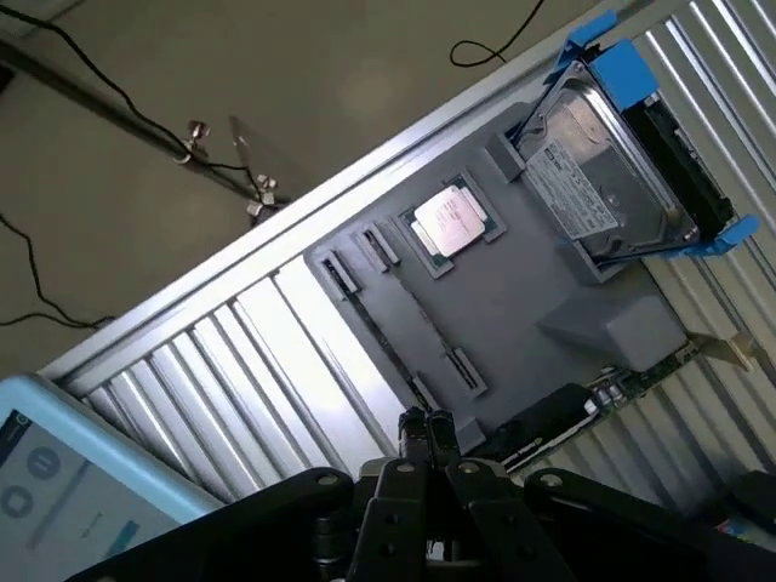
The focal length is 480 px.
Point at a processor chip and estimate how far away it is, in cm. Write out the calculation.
Pixel: (451, 218)
Edges: (422, 241), (475, 203)
Apparent span = sqrt((475 - 422)**2 + (241 - 203)**2) = 65 px
Actual span ~ 4.7 cm
Distance from the camera = focal length * actual span / apparent span = 480 * 4.7 / 65 = 34.7 cm
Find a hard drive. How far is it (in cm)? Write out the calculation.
Pixel: (623, 182)
Edges: (556, 83), (666, 248)
Apparent span = sqrt((666 - 556)**2 + (248 - 83)**2) = 198 px
Actual span ~ 9.8 cm
Distance from the camera = focal length * actual span / apparent span = 480 * 9.8 / 198 = 23.8 cm
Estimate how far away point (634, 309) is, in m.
0.220
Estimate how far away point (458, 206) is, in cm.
34.3
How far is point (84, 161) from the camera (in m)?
1.237
